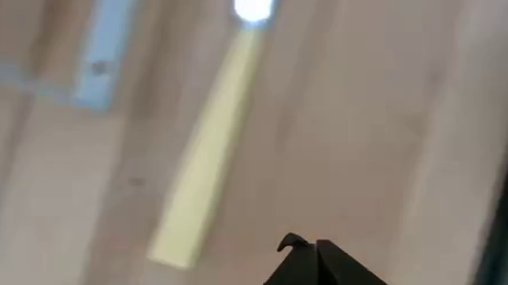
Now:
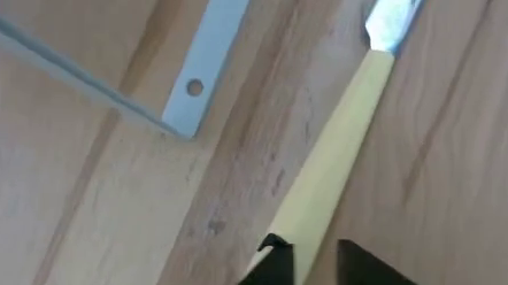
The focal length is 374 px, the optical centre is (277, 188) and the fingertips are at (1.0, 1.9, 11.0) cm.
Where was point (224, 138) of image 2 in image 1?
[133, 104]
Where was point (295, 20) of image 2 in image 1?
[177, 6]
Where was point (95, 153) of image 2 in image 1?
[16, 130]
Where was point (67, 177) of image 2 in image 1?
out of view
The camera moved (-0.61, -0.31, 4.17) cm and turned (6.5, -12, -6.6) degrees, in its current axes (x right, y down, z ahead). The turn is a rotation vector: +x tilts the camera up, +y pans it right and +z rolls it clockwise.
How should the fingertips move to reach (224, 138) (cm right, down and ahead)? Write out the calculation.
Match in image 1: (133, 104)
Lens distortion: small
Corrected for the turn = (133, 104) rotated by (-6.5, 12, 6.6) degrees = (226, 140)
Parallax in x = 226 − 224 = 2 px, too small to triangulate
Estimated depth ≈ 13.5 cm
Right of the camera = (x − centre x) × depth / focal length = (224 − 277) × 13.5 / 374 = -1.9 cm
Down from the camera = (y − centre y) × depth / focal length = (138 − 188) × 13.5 / 374 = -1.8 cm
From the fingertips = (right, down, depth) − fingertips = (-1.9, -1.8, 13.5) − (1.0, 1.9, 11.0) = (-2.9, -3.7, 2.5) cm
Between the fingers? no
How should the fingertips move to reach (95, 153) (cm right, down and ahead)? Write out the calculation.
Match in image 1: (16, 130)
Lens distortion: small, but there's too little parallax to triangulate reliably
Estimated depth ≈ 14.2 cm
Right of the camera = (x − centre x) × depth / focal length = (95 − 277) × 14.2 / 374 = -6.9 cm
Down from the camera = (y − centre y) × depth / focal length = (153 − 188) × 14.2 / 374 = -1.3 cm
From the fingertips = (right, down, depth) − fingertips = (-6.9, -1.3, 14.2) − (1.0, 1.9, 11.0) = (-7.9, -3.2, 3.2) cm
Between the fingers? no
